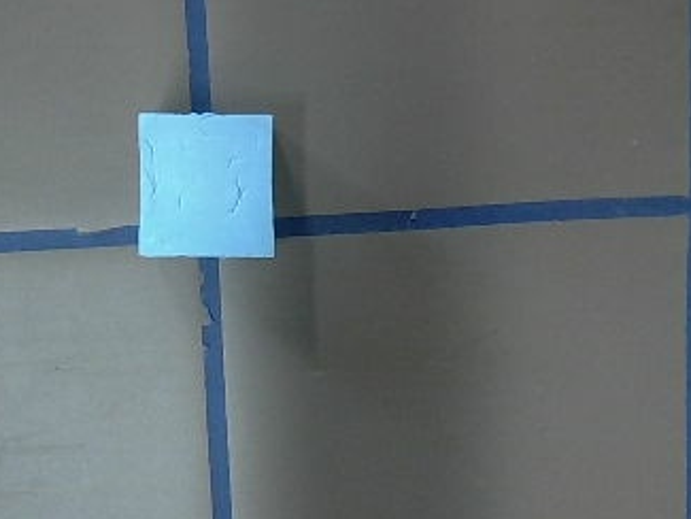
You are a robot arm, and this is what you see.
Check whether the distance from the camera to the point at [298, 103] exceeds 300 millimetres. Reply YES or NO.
YES
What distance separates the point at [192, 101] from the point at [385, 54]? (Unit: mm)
~95 millimetres
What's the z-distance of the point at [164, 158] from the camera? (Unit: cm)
~41.5 centimetres
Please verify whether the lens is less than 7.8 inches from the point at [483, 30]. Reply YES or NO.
NO
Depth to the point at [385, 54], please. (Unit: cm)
~48.1 centimetres
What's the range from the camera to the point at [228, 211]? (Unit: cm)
~42.0 centimetres
